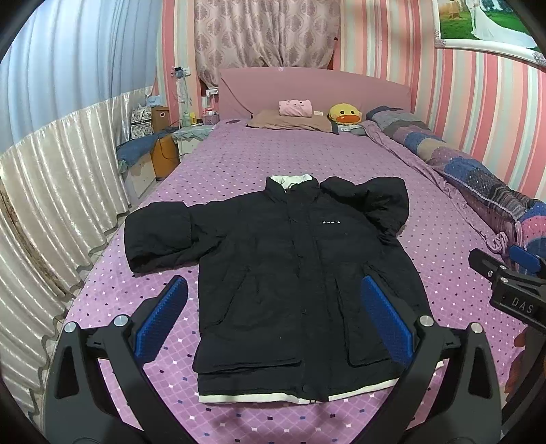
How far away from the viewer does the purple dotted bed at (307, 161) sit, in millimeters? Somewhere near 1053 millimeters.
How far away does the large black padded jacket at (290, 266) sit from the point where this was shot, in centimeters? Estimated at 43.5 centimeters.
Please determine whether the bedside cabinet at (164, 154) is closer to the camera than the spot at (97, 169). no
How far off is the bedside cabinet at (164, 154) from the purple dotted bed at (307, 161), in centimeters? Around 146.3 centimeters.
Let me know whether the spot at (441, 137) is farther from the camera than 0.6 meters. yes
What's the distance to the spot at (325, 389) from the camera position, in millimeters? Around 248 millimeters.
